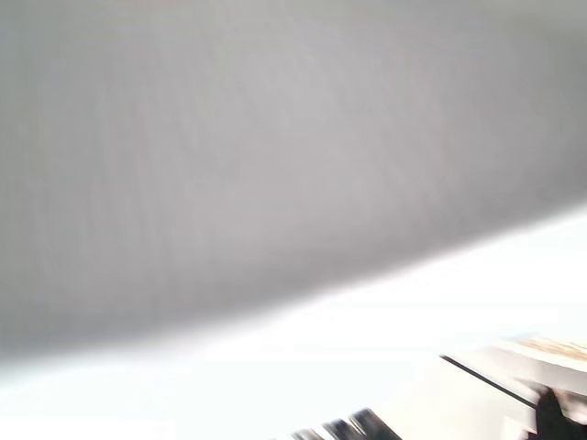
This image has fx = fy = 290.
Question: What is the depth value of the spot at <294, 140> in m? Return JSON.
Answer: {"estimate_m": 0.079}

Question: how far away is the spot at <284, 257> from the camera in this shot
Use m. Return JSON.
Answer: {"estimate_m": 0.080}

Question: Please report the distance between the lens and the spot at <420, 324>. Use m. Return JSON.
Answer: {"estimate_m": 0.088}

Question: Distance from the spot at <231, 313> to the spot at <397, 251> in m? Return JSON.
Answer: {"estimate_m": 0.051}

